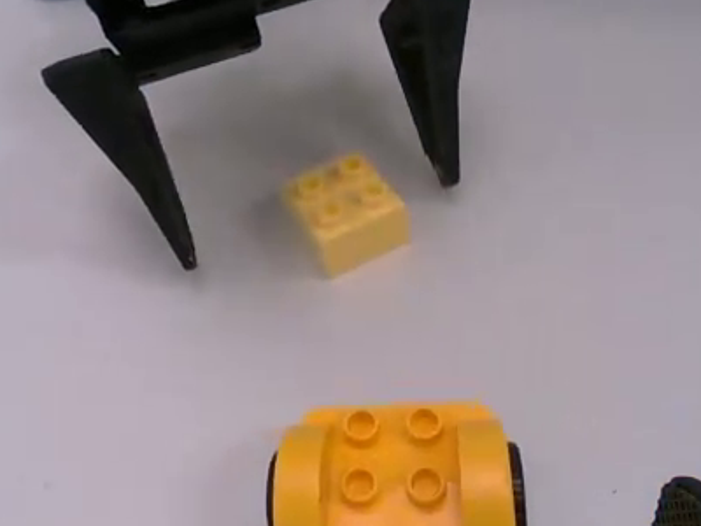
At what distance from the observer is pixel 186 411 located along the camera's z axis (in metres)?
0.213

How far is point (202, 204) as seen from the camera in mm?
276

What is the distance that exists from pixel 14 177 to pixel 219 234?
0.380ft

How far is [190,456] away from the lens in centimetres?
20.3

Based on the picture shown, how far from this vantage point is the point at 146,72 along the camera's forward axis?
247 millimetres

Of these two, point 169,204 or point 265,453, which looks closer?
point 265,453

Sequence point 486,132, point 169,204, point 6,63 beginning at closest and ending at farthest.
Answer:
point 169,204 → point 486,132 → point 6,63

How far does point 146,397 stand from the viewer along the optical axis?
0.719 feet

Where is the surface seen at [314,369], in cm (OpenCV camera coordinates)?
(-1.2, 3.4, 21.7)

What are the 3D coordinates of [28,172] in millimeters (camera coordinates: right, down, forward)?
(-147, -41, 307)

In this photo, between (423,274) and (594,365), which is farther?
(423,274)

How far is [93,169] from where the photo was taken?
30.2 centimetres

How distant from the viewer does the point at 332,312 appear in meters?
0.231

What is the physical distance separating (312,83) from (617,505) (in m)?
0.221

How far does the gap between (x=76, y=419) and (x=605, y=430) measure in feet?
0.530

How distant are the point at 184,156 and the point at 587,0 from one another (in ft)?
0.668

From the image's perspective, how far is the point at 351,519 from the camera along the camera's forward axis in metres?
0.163

